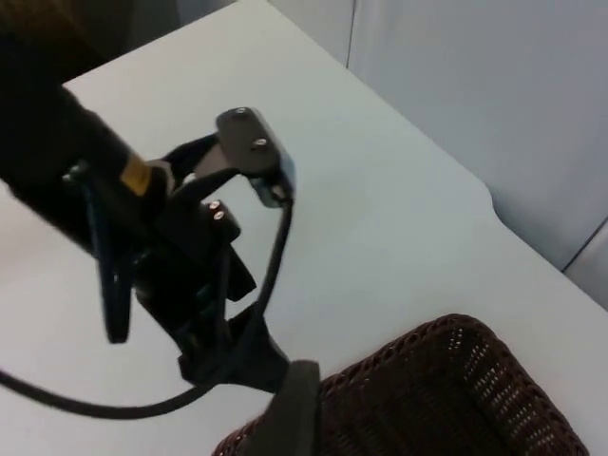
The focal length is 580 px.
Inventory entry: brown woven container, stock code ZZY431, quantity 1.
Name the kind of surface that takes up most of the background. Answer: A plain, pale flat surface
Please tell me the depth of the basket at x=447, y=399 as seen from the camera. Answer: 584 millimetres
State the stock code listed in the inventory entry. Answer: The stock code listed is ZZY431.
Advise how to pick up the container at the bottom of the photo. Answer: Grip it gently by its rim and keep it level while lifting.
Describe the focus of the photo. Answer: Soft, with the gripper blurry
